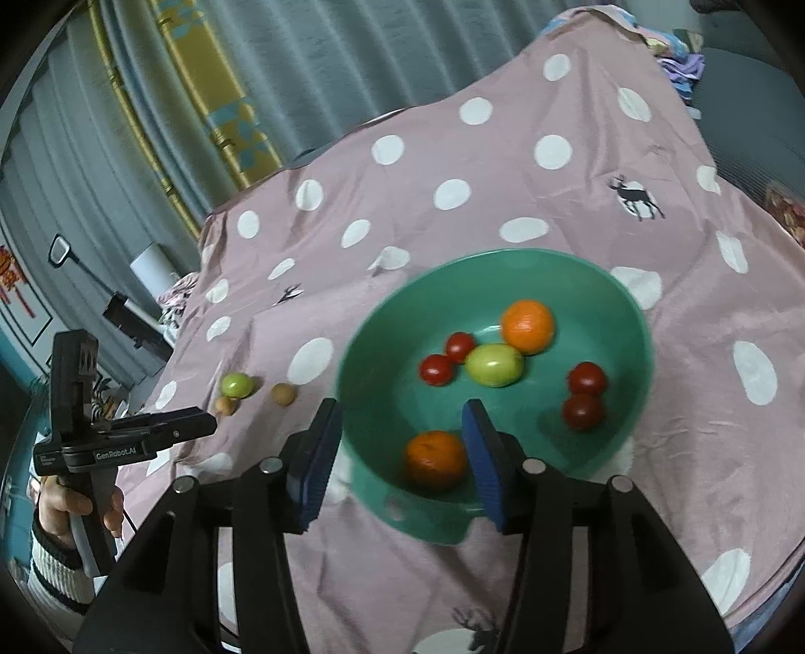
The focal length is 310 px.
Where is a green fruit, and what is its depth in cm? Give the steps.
Position in the image: (494, 365)
Endpoints: (494, 343), (494, 388)
Span in the image = 388 - 343 = 45 px
Physical span: about 3.4 cm
Depth = focal length * physical span / span in the image = 310 * 3.4 / 45 = 23.4 cm
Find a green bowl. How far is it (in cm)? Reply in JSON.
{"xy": [623, 321], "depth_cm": 15.9}
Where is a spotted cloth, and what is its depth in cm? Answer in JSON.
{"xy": [502, 165], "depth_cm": 47.2}
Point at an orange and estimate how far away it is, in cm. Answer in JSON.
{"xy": [436, 460], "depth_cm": 17.8}
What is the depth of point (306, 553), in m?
0.172
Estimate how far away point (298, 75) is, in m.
0.729
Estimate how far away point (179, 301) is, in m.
0.736
